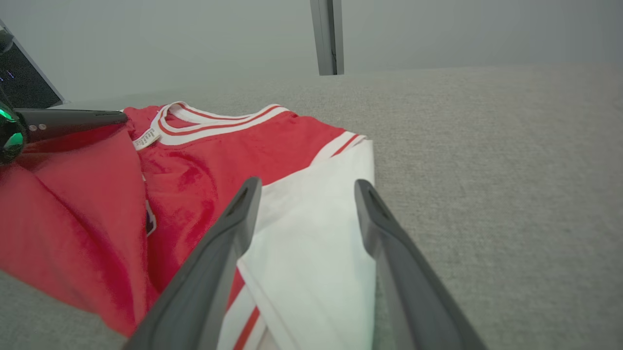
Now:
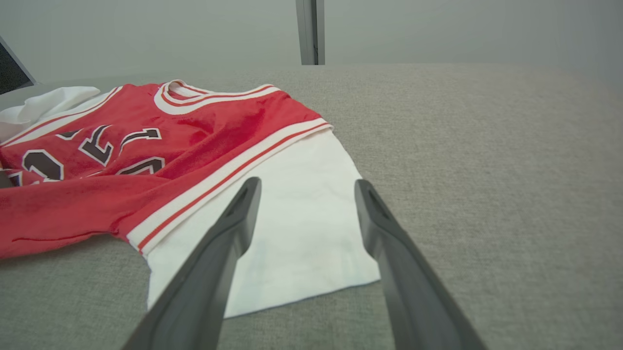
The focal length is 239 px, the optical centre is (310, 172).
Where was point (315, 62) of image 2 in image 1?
[334, 70]
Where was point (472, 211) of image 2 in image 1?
[552, 298]
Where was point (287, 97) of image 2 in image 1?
[295, 119]
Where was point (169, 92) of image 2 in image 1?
[167, 117]
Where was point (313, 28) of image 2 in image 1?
[330, 34]
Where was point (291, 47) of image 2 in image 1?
[308, 54]
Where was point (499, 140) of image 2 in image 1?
[576, 176]
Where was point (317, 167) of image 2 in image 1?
[326, 222]
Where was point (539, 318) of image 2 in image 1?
out of view
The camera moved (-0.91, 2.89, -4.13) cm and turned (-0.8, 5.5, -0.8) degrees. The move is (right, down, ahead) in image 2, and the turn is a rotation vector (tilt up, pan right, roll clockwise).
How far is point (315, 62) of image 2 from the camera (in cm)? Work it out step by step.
Match in image 1: (334, 70)
Lens distortion: small
With the camera's turn undone = (334, 70) rotated by (0.8, -5.5, 0.8) degrees = (312, 67)
Shift in y = 67 - 62 = 5 px, too small to triangulate
Estimated depth: about 64.6 cm
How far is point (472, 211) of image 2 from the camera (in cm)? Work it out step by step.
Match in image 1: (552, 298)
Lens distortion: too large to triangulate
Estimated depth: about 14.4 cm
